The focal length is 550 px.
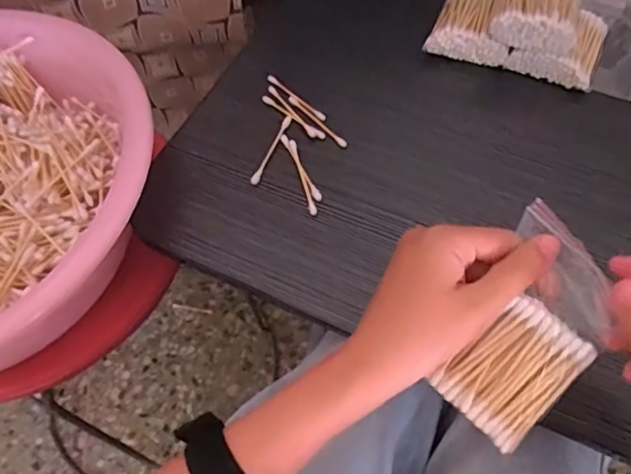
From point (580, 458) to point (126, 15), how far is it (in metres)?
0.62

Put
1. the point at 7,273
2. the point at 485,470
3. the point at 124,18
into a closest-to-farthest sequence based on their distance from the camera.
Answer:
the point at 485,470 → the point at 7,273 → the point at 124,18

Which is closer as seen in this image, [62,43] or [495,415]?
[495,415]

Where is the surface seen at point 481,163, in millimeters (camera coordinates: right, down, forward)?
(127, -56, 424)

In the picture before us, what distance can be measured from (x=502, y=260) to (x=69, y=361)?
1.108 ft

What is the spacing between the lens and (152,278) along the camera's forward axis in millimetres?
461

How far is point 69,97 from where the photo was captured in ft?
1.64

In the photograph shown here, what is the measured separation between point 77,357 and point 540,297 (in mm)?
346

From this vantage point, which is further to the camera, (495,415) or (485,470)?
(485,470)

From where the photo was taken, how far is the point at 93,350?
443mm

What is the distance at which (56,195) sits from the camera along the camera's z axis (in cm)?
41.9

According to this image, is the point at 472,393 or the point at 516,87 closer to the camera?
the point at 472,393

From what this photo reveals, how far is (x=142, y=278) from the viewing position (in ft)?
1.50

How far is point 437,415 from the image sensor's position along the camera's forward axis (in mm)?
378

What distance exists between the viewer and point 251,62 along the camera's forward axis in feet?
1.65

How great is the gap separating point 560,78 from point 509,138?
7.0 cm

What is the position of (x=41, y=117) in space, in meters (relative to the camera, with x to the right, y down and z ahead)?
(-0.231, -0.101, 0.467)

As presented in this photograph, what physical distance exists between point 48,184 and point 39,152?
0.03 meters

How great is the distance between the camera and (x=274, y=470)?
10.58 inches

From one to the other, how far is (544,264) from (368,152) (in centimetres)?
18.6

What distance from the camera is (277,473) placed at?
271 millimetres

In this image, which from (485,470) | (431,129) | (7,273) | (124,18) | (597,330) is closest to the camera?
(597,330)

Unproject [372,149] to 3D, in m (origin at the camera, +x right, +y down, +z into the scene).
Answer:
(0.045, -0.069, 0.439)
